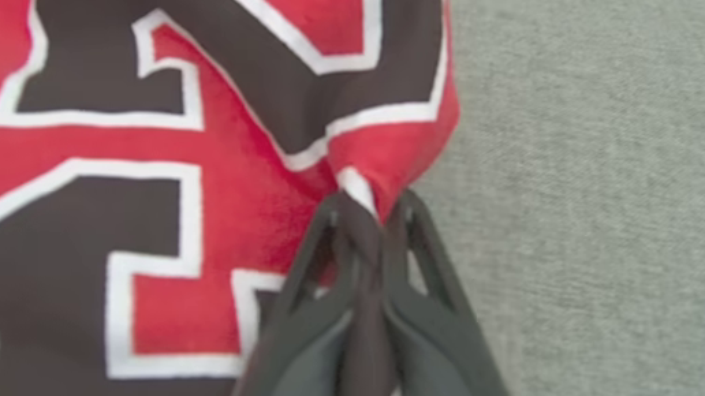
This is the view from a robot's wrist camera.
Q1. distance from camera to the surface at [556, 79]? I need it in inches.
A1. Approx. 7.6 inches.

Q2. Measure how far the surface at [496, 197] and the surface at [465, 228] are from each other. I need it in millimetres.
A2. Approx. 13 millimetres.

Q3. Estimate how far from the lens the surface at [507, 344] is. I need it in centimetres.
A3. Approx. 14.0 centimetres.

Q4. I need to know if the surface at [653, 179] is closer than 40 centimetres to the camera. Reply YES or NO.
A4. YES.

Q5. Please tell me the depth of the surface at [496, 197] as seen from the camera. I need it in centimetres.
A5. Approx. 16.2 centimetres.

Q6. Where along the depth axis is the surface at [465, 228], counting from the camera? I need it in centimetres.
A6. Approx. 15.5 centimetres.

